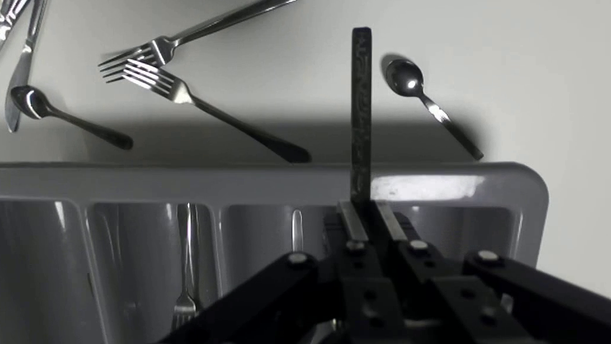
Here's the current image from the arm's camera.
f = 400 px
Depth order question: does the point at 492,14 come after the shiny utensil at 297,231 going away from the camera? no
Depth order question: does the point at 443,282 come after the fork at 186,305 going away from the camera? no
Depth order question: does the point at 70,314 come after the point at 456,95 going away from the camera? yes
Estimate depth: the point at 121,273. ~404 millimeters
Q: distance between the fork at 186,305 and the shiny utensil at 297,231? ~161 millimeters
dist the point at 558,238 to the point at 492,14? ~238 millimeters
How far does the point at 558,238 lie from the point of view of this shot? ~431 millimeters
Find the distance between the point at 589,137 and the camera. ~399 millimeters
